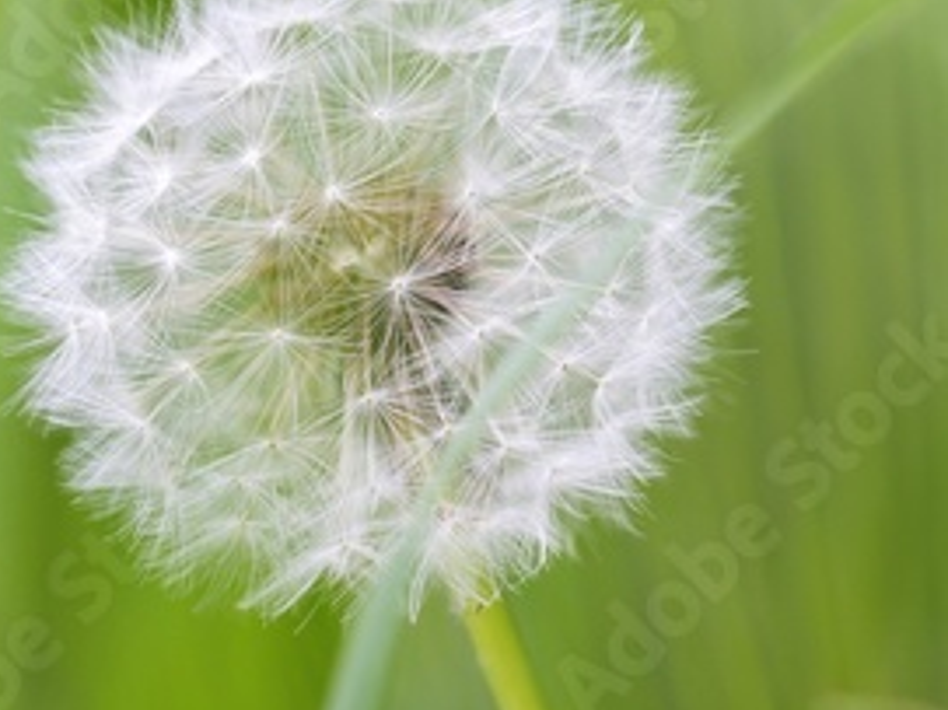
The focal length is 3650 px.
> Can you tell me whether the fluffy white sphere or point x=848, y=138 is closer to the camera?
The fluffy white sphere
> i need the depth for point x=131, y=309
Report lengths in mm.
223 mm
> What's the range from the camera to point x=362, y=361 (mm)?
213 mm
